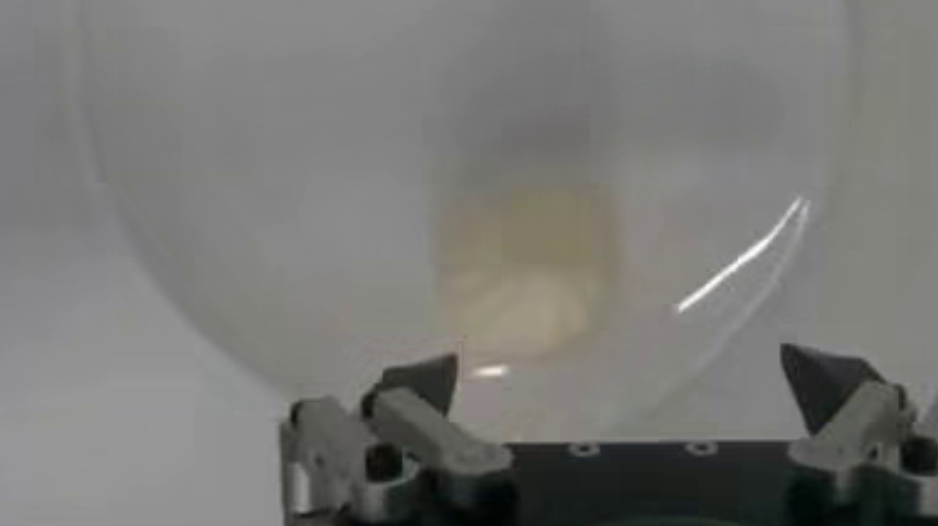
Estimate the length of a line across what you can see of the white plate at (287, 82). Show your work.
Real size: about 31.3 cm
Opposite edges: (85, 75), (842, 75)
Size in the image = 842 - 85 = 757 px
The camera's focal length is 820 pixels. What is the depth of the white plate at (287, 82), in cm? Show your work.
Depth = focal length * real size / size in the image = 820 * 31.3 / 757 = 33.9 cm
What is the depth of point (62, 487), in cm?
31.5
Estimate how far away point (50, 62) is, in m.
0.301
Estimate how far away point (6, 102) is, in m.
0.298
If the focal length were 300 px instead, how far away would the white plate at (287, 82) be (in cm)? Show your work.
Depth = focal length * real size / size in the image = 300 * 31.3 / 757 = 12.4 cm
